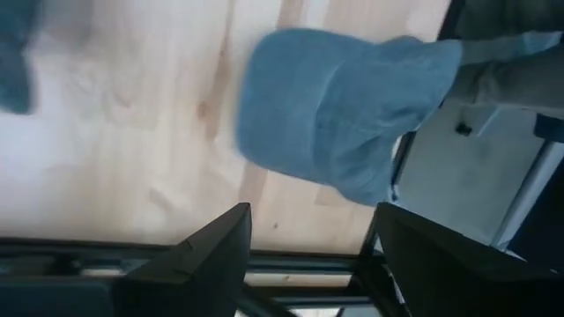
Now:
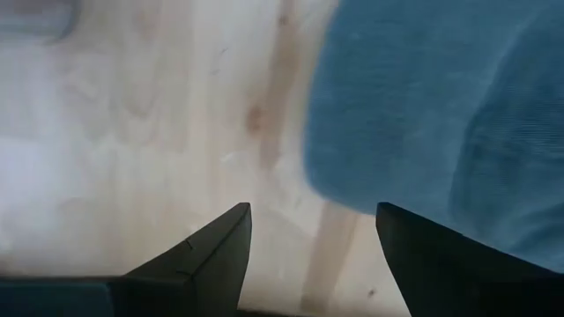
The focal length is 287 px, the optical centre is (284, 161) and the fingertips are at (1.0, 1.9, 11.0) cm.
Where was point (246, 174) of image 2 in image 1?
[195, 145]
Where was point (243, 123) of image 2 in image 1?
[195, 112]
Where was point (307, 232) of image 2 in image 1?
[235, 184]
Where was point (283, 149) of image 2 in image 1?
[220, 129]
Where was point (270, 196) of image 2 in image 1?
[210, 160]
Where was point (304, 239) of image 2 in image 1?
[233, 189]
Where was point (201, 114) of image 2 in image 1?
[167, 105]
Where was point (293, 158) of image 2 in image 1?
[226, 134]
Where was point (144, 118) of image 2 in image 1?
[126, 105]
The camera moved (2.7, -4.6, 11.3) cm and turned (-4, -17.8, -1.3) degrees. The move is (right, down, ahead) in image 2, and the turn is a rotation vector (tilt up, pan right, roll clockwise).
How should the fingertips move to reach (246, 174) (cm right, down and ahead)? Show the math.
In image 1: (195, 145)
Lens distortion: small
Corrected for the turn = (195, 145) rotated by (4, 17.8, 1.3) degrees = (287, 125)
Shift in y = 125 − 174 = -49 px
Pixels from centre = 125 − 161 = -36 px
Depth = (focal length × move down − pixels from centre × move ahead) ÷ shift = (287 × (-4.6) − (-36) × 11.3) ÷ (-49) = (-1320.2 − (-406.8)) ÷ (-49) = -913.4 ÷ (-49) = 18.6 cm
Right of the camera = (x − centre x) × depth ÷ focal length = (246 − 284) × 18.6 ÷ 287 = -2.5 cm
Down from the camera = (y − centre y) × depth ÷ focal length = (174 − 161) × 18.6 ÷ 287 = 0.8 cm
Offset = (right, down, depth) − fingertips = (-2.5, 0.8, 18.6) − (1.0, 1.9, 11.0) = (-3.5, -1.1, 7.6) cm
Between the fingers? no
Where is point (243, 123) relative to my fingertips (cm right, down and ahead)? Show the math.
In image 1: (195, 112)
Lens distortion: small
Corrected for the turn = (195, 112) rotated by (4, 17.8, 1.3) degrees = (288, 93)
Shift in x = 288 − 243 = 45 px
Pixels from centre = 288 − 284 = 4 px
Depth = (focal length × move right − pixels from centre × move ahead) ÷ shift = (287 × 2.7 − 4 × 11.3) ÷ 45 = (774.9 − 45.2) ÷ 45 = 729.7 ÷ 45 = 16.2 cm
Right of the camera = (x − centre x) × depth ÷ focal length = (243 − 284) × 16.2 ÷ 287 = -2.3 cm
Down from the camera = (y − centre y) × depth ÷ focal length = (123 − 161) × 16.2 ÷ 287 = -2.1 cm
Offset = (right, down, depth) − fingertips = (-2.3, -2.1, 16.2) − (1.0, 1.9, 11.0) = (-3.3, -4.0, 5.2) cm
Between the fingers? no
